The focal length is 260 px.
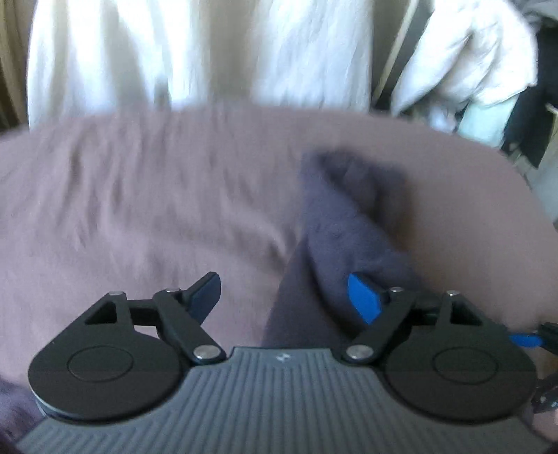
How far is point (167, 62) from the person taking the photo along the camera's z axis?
39.4cm

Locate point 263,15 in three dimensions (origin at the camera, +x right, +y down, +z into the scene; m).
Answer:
(-0.042, -0.402, 0.374)

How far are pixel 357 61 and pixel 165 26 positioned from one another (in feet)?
1.313

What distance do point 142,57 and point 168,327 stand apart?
21.25 inches

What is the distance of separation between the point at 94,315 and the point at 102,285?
114 millimetres

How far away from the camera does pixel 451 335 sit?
0.063 metres

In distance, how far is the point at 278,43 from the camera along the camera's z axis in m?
0.426

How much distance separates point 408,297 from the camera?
9.1cm

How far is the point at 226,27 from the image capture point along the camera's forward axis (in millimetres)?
351

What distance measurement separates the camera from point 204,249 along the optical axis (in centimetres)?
20.4

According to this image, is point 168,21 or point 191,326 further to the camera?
point 168,21

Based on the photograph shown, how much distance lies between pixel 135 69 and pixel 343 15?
0.436 meters

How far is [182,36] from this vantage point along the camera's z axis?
1.156ft

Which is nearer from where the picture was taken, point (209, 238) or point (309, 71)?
point (209, 238)

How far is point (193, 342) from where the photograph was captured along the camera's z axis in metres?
0.067

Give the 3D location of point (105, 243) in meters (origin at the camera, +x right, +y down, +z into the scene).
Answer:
(-0.151, 0.014, 0.182)

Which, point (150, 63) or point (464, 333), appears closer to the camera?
point (464, 333)
